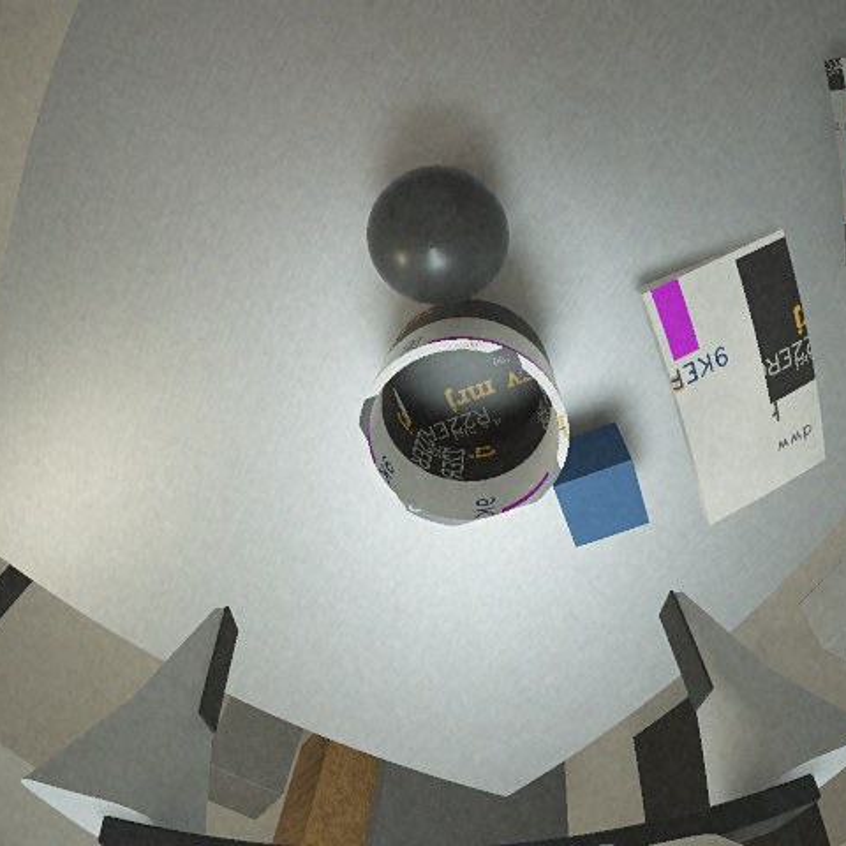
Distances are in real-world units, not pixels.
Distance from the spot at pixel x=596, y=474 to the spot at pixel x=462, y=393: 8 cm
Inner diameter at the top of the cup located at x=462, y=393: 7 cm
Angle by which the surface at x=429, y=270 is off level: 21 degrees
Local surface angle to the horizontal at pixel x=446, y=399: 0 degrees
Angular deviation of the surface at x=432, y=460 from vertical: 1 degree
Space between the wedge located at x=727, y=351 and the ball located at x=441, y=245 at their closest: 7 cm
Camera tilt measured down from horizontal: 63 degrees
